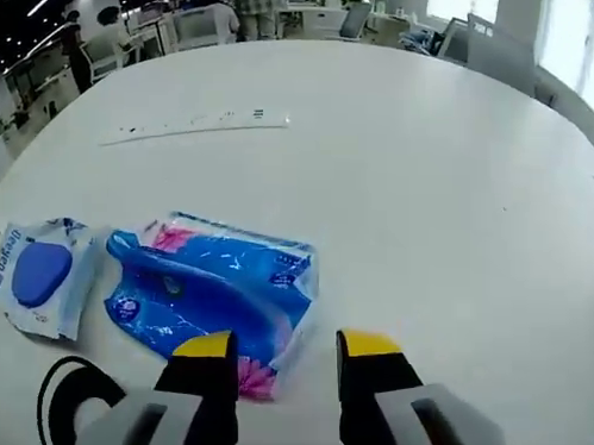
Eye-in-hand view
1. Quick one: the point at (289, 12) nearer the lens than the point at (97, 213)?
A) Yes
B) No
B) No
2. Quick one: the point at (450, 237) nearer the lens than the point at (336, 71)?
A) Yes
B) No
A) Yes
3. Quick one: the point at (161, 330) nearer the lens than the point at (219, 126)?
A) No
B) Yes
B) Yes
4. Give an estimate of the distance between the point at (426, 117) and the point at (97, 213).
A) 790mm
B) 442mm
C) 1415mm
B) 442mm
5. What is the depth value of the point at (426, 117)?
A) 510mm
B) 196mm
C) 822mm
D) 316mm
D) 316mm
